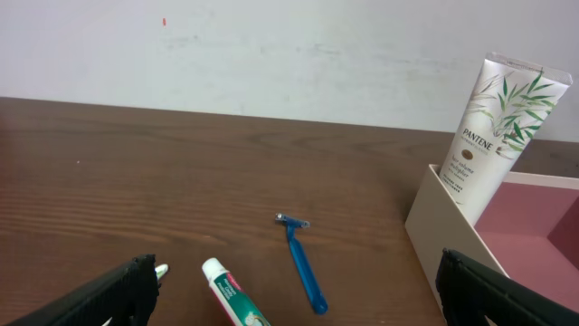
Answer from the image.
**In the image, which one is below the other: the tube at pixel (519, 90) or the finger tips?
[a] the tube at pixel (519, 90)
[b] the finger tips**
b

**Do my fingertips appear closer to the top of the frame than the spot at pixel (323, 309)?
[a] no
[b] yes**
b

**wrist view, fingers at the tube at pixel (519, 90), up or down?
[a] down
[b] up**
b

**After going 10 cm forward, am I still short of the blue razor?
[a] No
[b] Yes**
b

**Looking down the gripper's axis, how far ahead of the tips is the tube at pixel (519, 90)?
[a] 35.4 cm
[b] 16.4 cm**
b

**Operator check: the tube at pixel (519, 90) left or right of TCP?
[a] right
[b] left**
a

